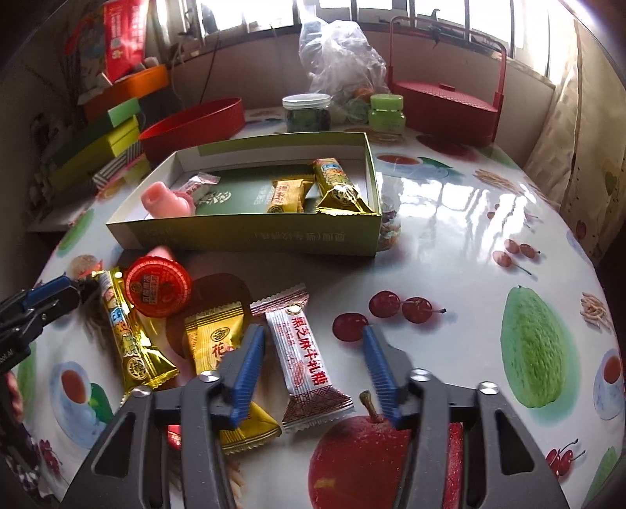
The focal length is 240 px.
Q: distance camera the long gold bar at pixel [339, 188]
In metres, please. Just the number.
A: 0.151
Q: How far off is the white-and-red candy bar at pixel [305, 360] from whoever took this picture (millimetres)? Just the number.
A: 106
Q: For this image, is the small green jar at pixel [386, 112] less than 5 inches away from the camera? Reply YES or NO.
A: NO.
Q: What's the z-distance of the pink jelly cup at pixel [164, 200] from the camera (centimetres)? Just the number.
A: 16.4
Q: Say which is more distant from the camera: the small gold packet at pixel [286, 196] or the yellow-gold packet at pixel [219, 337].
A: small gold packet
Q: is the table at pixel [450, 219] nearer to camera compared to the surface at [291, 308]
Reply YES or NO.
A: NO.
